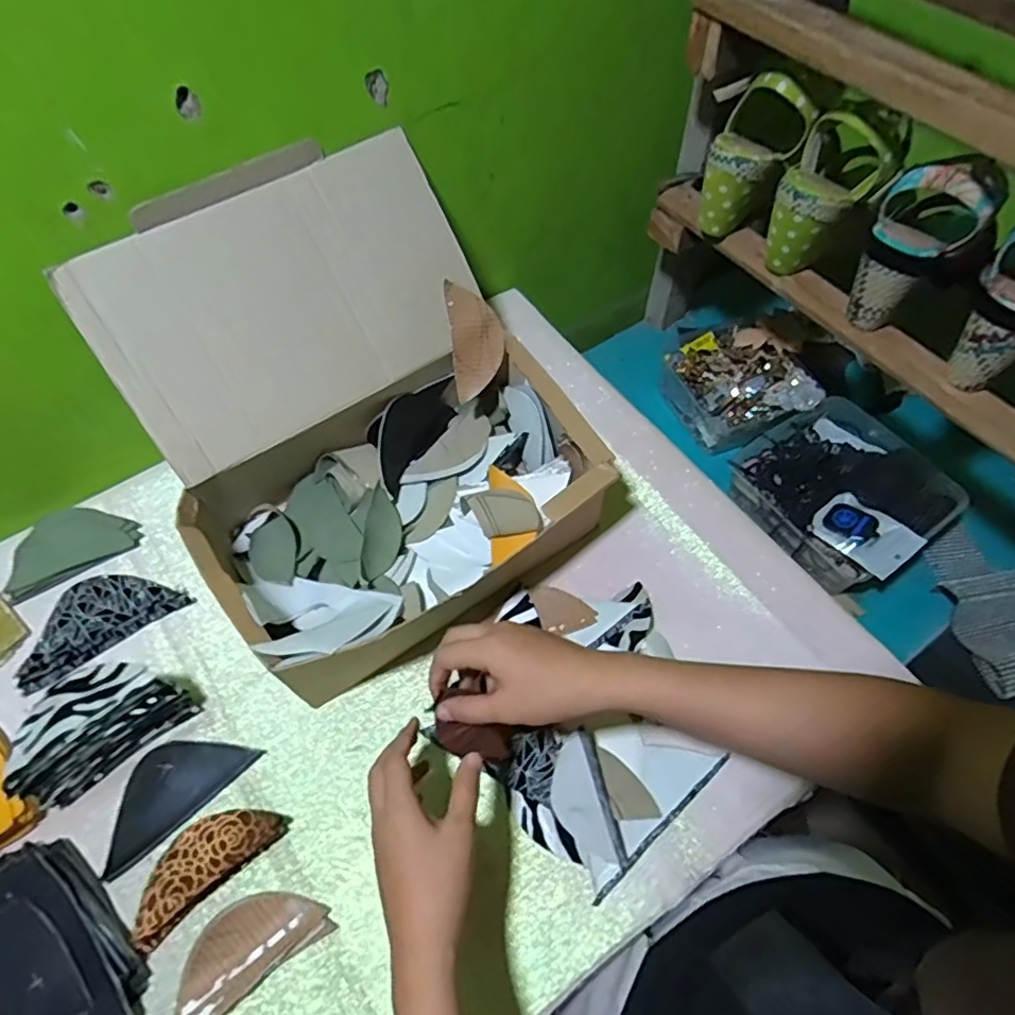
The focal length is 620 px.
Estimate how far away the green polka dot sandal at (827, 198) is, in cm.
58.0
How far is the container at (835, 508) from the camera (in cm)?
72.9
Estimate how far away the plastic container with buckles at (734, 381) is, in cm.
81.4
